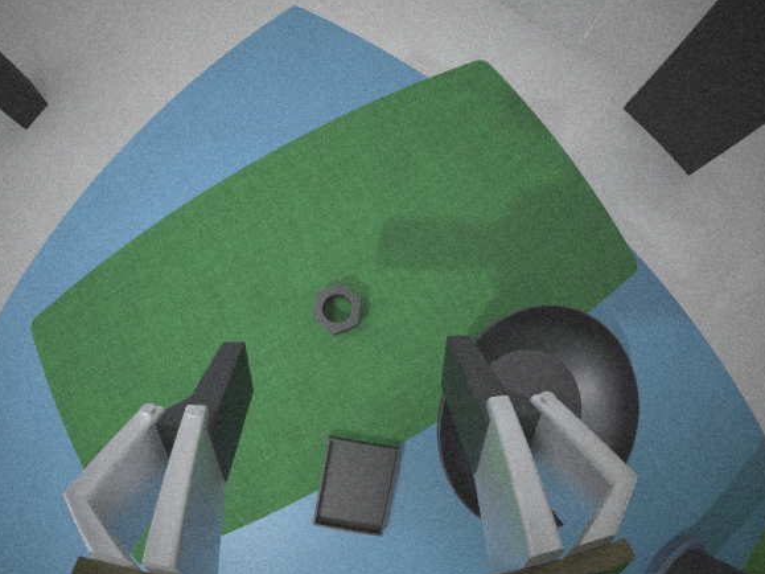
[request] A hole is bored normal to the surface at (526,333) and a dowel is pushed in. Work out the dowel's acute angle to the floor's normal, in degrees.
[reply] 42°
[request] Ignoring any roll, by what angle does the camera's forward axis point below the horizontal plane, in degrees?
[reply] 78°
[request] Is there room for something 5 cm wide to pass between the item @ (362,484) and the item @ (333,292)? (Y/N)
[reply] Y
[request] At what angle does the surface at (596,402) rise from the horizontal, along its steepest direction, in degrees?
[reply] 40°
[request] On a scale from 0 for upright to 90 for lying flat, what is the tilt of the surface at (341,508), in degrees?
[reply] 90°
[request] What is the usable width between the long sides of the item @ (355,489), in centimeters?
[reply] 5 cm
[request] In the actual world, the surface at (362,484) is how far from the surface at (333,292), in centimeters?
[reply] 14 cm
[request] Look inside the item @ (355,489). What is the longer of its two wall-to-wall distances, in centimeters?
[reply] 7 cm
